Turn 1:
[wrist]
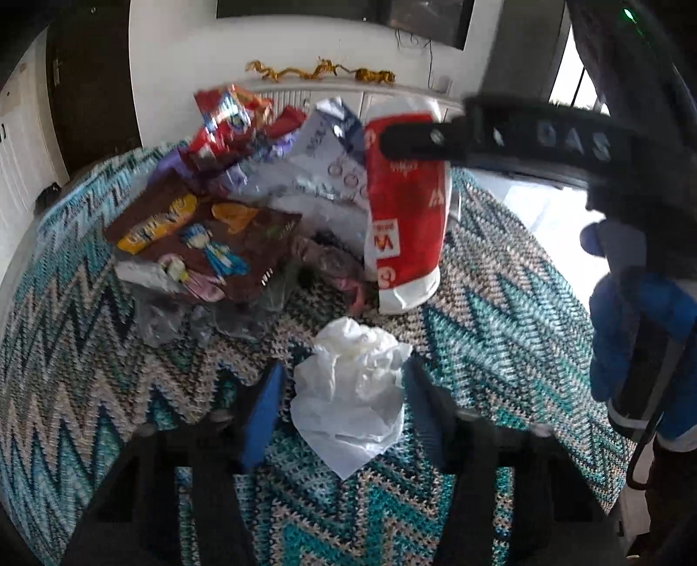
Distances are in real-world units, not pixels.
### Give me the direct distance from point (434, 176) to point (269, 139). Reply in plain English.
The distance is about 110 millimetres.

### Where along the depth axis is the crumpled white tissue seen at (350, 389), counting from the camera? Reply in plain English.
106 millimetres from the camera.

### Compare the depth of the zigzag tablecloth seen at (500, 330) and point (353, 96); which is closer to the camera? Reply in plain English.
It looks like the zigzag tablecloth seen at (500, 330) is nearer.

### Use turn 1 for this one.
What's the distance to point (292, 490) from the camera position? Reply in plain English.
Its depth is about 97 millimetres.

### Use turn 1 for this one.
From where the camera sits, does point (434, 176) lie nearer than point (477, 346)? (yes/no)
Yes.

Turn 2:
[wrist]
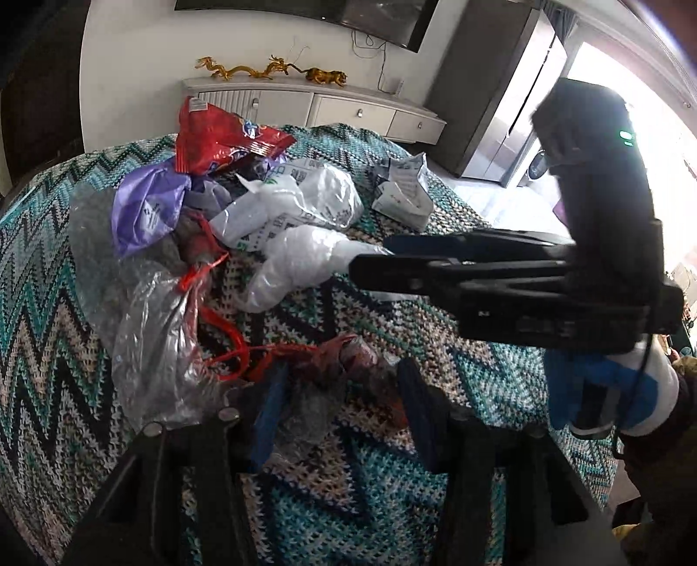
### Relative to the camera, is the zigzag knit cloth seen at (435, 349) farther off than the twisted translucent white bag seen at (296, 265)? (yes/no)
Yes.

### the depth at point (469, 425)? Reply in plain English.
Close to 69 millimetres.

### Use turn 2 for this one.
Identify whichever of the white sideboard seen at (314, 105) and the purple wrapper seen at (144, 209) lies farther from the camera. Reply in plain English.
The white sideboard is deeper.

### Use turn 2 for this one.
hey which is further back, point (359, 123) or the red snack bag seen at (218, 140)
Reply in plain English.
Point (359, 123) is more distant.

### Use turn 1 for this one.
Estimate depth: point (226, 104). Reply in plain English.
That's 123 millimetres.

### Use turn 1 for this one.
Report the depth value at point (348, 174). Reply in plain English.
The camera is 174 millimetres from point (348, 174).

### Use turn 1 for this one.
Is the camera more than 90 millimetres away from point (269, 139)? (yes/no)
Yes.

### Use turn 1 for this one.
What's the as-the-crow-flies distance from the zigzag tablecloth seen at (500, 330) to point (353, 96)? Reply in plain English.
Just about 1392 millimetres.

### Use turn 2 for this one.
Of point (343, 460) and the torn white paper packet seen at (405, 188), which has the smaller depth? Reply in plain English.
Pretty sure it's point (343, 460).

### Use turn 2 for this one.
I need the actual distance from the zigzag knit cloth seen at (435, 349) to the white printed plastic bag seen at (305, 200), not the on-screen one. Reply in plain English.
That's roughly 120 millimetres.

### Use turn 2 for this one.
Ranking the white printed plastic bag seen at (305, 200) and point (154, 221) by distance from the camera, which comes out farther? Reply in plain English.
The white printed plastic bag seen at (305, 200), I'd say.

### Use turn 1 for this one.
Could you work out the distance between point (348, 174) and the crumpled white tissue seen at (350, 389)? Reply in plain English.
roughly 141 millimetres

